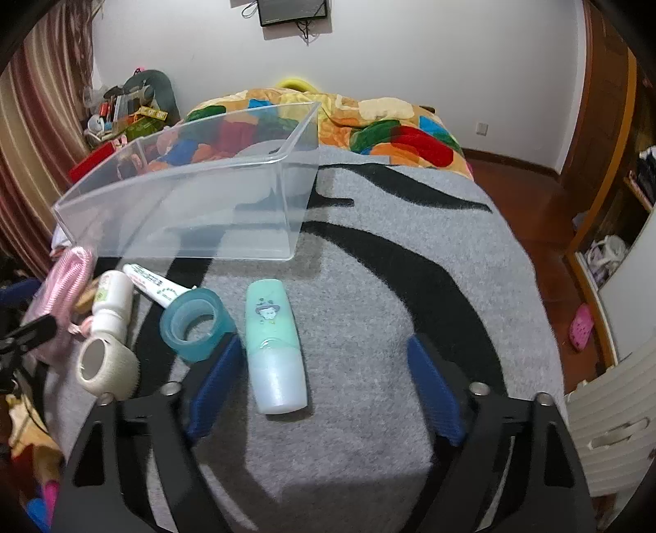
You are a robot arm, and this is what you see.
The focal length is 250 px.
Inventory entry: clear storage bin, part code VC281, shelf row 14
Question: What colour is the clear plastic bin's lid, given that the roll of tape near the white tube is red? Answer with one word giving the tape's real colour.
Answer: Teal

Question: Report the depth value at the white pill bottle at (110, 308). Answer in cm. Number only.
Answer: 12

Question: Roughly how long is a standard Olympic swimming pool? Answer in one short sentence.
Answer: An Olympic swimming pool is 50 metres long.

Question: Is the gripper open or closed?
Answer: The gripper is open, with its two jaws spread apart.

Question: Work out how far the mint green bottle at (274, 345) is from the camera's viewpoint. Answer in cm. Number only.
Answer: 11

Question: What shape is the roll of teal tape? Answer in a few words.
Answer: A round ring

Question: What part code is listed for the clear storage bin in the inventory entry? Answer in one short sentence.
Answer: The part code listed is VC281.

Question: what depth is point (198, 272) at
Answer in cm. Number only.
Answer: 16

